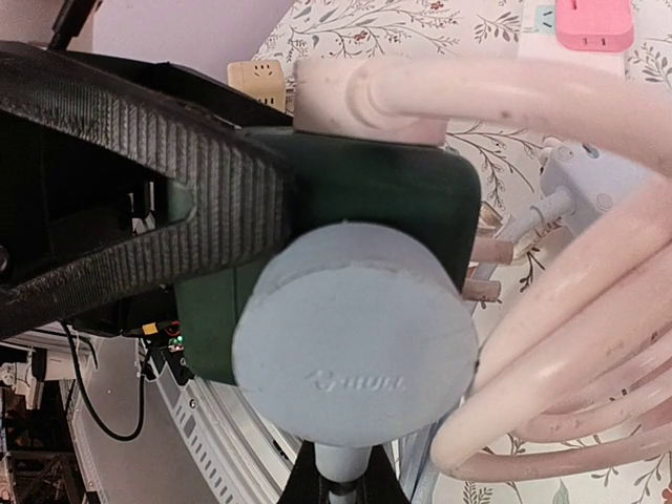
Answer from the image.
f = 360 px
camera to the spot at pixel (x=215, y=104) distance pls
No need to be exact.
11 cm
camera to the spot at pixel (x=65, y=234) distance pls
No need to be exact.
8 cm
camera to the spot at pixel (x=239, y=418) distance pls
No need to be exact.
30 cm
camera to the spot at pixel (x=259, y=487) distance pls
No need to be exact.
27 cm
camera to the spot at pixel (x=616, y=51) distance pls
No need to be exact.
16 cm
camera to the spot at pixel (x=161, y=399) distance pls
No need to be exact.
38 cm
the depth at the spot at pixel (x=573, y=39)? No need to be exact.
17 cm
